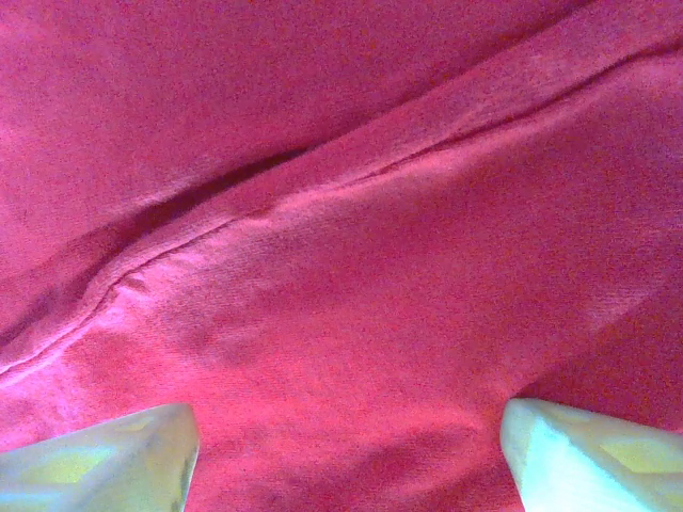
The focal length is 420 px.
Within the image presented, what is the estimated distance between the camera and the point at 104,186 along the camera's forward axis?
0.10 metres

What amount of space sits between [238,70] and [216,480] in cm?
11.6

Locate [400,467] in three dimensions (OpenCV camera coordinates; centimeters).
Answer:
(1.4, 5.3, 10.3)

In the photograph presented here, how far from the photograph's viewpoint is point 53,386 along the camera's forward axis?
0.13 m

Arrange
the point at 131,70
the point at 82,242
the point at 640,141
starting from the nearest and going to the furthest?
the point at 640,141 → the point at 131,70 → the point at 82,242

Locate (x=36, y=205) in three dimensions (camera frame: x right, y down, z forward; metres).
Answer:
(-0.079, -0.013, 0.106)

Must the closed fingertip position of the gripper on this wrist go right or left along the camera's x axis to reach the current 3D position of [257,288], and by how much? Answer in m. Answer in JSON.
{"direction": "left", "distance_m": 0.022}

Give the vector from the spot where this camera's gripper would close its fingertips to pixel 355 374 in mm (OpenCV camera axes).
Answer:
(1, -9, 4)

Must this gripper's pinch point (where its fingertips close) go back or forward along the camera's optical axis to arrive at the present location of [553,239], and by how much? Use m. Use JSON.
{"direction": "back", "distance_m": 0.020}

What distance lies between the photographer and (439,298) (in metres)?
0.08

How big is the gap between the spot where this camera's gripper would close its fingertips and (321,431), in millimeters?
18

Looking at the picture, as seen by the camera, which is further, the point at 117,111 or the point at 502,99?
the point at 117,111

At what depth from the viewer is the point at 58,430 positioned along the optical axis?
0.14m

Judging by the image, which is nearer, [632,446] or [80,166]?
[632,446]

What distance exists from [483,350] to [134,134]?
0.286 ft

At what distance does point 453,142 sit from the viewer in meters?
0.07

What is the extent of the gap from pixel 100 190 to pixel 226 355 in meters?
0.05

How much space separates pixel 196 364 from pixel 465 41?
3.83 inches

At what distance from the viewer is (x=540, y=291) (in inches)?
3.04

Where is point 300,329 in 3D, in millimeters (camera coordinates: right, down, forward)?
(-10, 17, 96)

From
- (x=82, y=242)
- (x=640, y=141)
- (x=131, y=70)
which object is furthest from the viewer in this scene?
(x=82, y=242)

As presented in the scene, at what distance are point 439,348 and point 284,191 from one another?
0.05 m

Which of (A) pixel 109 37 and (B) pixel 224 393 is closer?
(A) pixel 109 37

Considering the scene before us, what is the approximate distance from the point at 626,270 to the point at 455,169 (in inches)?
1.36

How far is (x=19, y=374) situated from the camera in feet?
0.43

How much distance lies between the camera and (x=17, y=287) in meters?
0.12

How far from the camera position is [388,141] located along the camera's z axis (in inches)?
2.94
